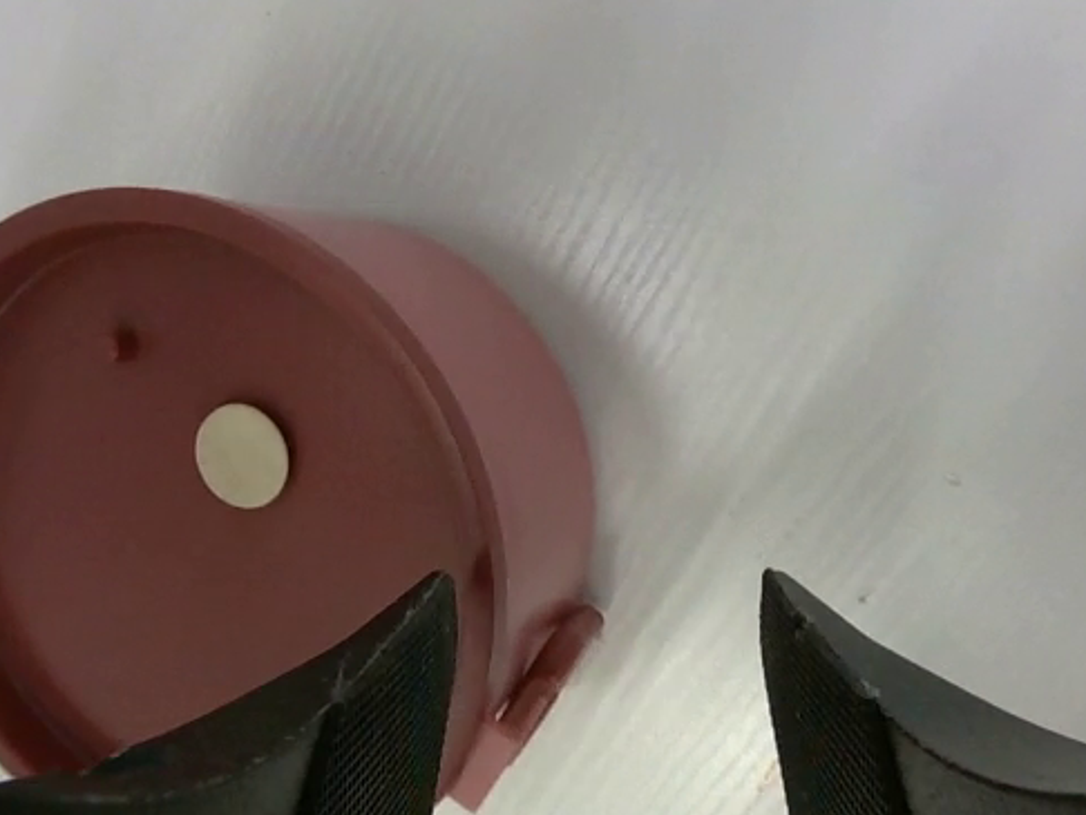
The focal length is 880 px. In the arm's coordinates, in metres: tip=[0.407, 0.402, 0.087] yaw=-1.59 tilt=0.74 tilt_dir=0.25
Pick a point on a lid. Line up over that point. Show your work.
Lid: at (184, 465)
Where the gripper would land: (675, 511)
Error right in the picture ≈ -0.092 m
Error up in the picture ≈ 0.018 m
Picture right, in the arm's axes = (cos(yaw), sin(yaw)) = (cos(-1.59), sin(-1.59)) = (-0.019, -1.000)
Picture up, in the arm's axes = (-sin(yaw), cos(yaw)) = (1.000, -0.019)
Move = error right · picture right + error up · picture up = -0.092 · (-0.019, -1.000) + 0.018 · (1.000, -0.019) = (0.020, 0.092) m
Target = tip + move = (0.407, 0.402) + (0.020, 0.092) = (0.427, 0.494) m
Length of the move = √(0.020² + 0.092²) = 0.094 m
Lined up to begin with (within 0.02 m)? 0.094 ≥ 0.02, so no
